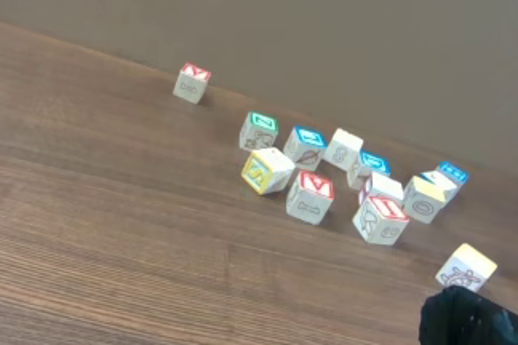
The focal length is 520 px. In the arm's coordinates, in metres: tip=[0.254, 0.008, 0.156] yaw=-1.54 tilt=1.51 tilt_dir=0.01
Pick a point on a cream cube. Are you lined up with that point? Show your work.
Cream cube: pixel (469, 267)
Where the gripper would land if lowered straight down: below the image
Offset right in the image ≈ 0.284 m
Offset up in the image ≈ 0.238 m
Image right, in the arm's axes = (cos(yaw), sin(yaw)) = (cos(-1.54), sin(-1.54)) = (0.031, -1.000)
Image up, in the arm's axes = (-sin(yaw), cos(yaw)) = (1.000, 0.031)
Move = offset right * image right + offset up * image up = 0.284 * (0.031, -1.000) + 0.238 * (1.000, 0.031) = (0.247, -0.277) m
Target = tip + move = (0.254, 0.008) + (0.247, -0.277) = (0.501, -0.269) m
Length of the move = sqrt(0.247^2 + (-0.277)^2) = 0.371 m
Lined up (within 0.02 m)? 0.371 >= 0.02, so no
